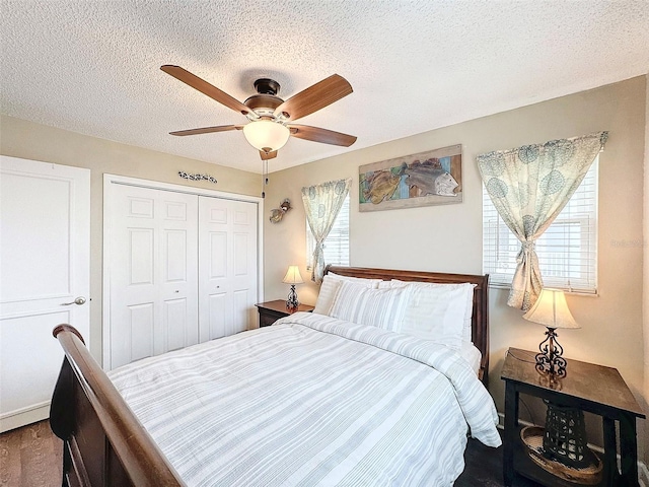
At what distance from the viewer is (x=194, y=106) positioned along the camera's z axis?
215 cm

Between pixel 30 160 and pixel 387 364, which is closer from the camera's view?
pixel 387 364

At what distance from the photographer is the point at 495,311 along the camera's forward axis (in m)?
2.21

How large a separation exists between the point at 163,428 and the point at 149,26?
1.78 m

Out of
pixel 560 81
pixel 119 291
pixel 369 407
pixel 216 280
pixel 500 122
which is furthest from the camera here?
pixel 216 280

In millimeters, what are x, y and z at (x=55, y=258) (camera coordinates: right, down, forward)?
(-2249, 123, 2385)

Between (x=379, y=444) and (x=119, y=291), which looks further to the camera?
(x=119, y=291)

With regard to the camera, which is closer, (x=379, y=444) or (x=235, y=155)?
(x=379, y=444)

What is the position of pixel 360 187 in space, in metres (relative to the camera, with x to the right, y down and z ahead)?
(0.38, -0.60, 3.04)

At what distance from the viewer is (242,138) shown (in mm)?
2812

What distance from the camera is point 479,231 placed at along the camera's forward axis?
231cm

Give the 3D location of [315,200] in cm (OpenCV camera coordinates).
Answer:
(-10, -51, 340)

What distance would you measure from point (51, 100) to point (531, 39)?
3100mm

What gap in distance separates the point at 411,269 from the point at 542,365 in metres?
1.16

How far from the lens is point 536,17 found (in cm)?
133

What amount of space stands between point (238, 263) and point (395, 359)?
9.12ft

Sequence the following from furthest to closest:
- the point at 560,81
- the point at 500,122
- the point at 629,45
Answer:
the point at 500,122
the point at 560,81
the point at 629,45

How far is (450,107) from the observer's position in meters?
2.18

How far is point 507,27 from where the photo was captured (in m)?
1.39

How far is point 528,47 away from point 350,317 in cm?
199

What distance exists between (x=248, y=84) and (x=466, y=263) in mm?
2113

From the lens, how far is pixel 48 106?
2139 millimetres

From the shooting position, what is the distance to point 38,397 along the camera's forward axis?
231cm
